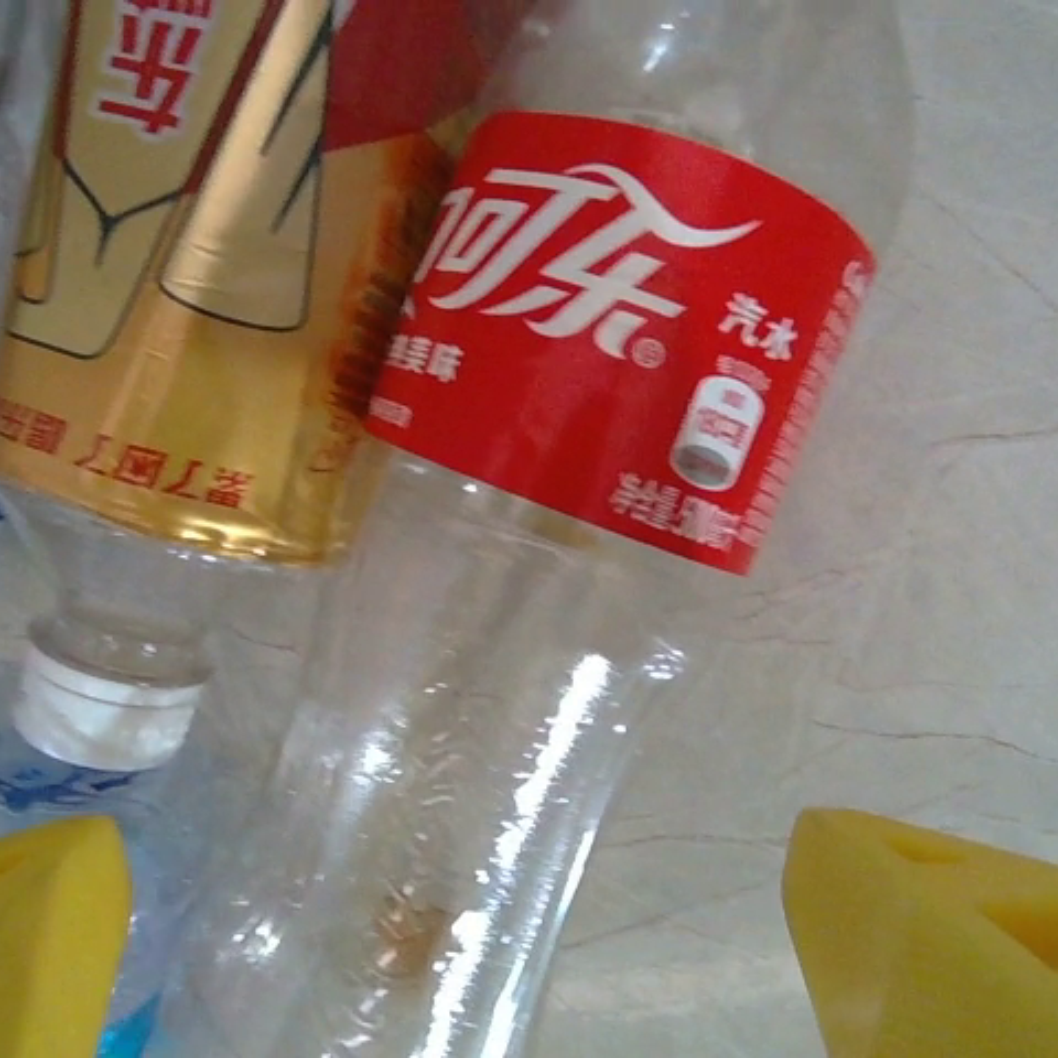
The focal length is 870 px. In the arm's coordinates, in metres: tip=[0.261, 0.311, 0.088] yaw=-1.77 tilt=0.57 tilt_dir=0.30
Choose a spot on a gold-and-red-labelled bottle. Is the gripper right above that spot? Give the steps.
Gold-and-red-labelled bottle: at (186, 265)
Going straight down, the gripper lands at: (567, 728)
Error right in the image ≈ -0.040 m
Error up in the image ≈ 0.072 m
Image right, in the arm's axes = (cos(yaw), sin(yaw)) = (cos(-1.77), sin(-1.77)) = (-0.198, -0.980)
Image up, in the arm's axes = (-sin(yaw), cos(yaw)) = (0.980, -0.198)
Move = error right * image right + error up * image up = -0.040 * (-0.198, -0.980) + 0.072 * (0.980, -0.198) = (0.078, 0.025) m
Target = tip + move = (0.261, 0.311) + (0.078, 0.025) = (0.339, 0.336) m
Length of the move = sqrt(0.078^2 + 0.025^2) = 0.082 m
Lined up (within 0.02 m)? 0.082 >= 0.02, so no
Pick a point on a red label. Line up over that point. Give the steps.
Red label: at (627, 378)
Going straight down, the gripper lands at: (567, 728)
Error right in the image ≈ 0.018 m
Error up in the image ≈ 0.054 m
Image right, in the arm's axes = (cos(yaw), sin(yaw)) = (cos(-1.77), sin(-1.77)) = (-0.198, -0.980)
Image up, in the arm's axes = (-sin(yaw), cos(yaw)) = (0.980, -0.198)
Move = error right * image right + error up * image up = 0.018 * (-0.198, -0.980) + 0.054 * (0.980, -0.198) = (0.049, -0.028) m
Target = tip + move = (0.261, 0.311) + (0.049, -0.028) = (0.310, 0.283) m
Length of the move = sqrt(0.049^2 + (-0.028)^2) = 0.056 m
Lined up already (within 0.02 m)? 0.056 >= 0.02, so no
